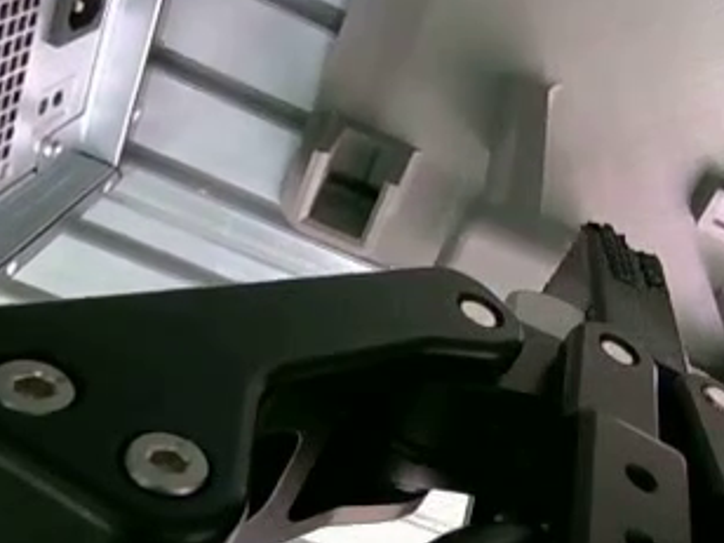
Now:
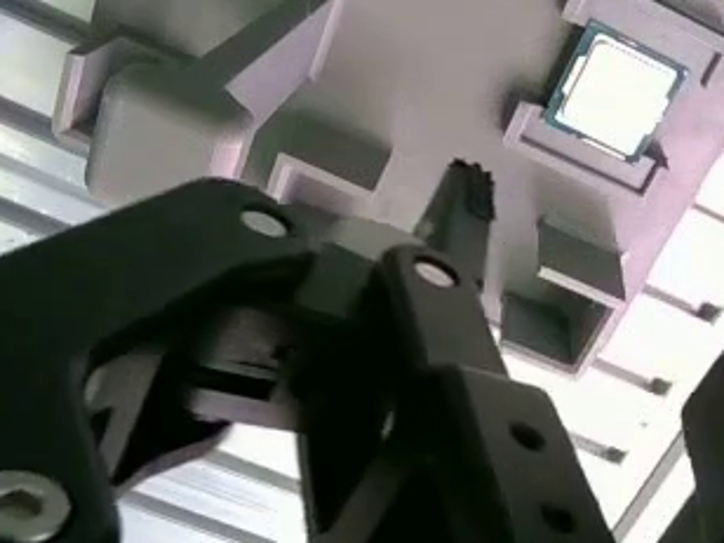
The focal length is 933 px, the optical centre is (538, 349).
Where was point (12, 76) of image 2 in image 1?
[229, 159]
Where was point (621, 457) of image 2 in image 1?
out of view
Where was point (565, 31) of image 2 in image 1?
out of view
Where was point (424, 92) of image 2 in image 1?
[621, 177]
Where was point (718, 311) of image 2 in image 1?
out of view
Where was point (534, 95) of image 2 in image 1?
out of view
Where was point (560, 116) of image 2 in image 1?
out of view
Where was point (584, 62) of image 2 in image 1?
out of view
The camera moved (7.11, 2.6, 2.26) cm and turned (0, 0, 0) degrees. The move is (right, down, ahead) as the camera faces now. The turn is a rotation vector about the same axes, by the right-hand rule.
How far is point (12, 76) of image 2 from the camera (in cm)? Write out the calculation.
Match in image 1: (229, 159)
Lens distortion: small
Corrected for the turn = (229, 159) rotated by (0, 0, 0) degrees = (229, 159)
Shift in x = 229 - 12 = 217 px
Pixels from centre = 229 - 538 = -309 px
Depth = (focal length * move right - pixels from centre * move ahead) / shift = (933 * 7.11 - (-309) * 2.26) / 217 = (6633.63 - (-698.34)) / 217 = 7331.97 / 217 = 33.8 cm
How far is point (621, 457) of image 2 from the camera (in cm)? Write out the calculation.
Match in image 1: out of view, so can't triangulate
Estimated depth: about 41.7 cm
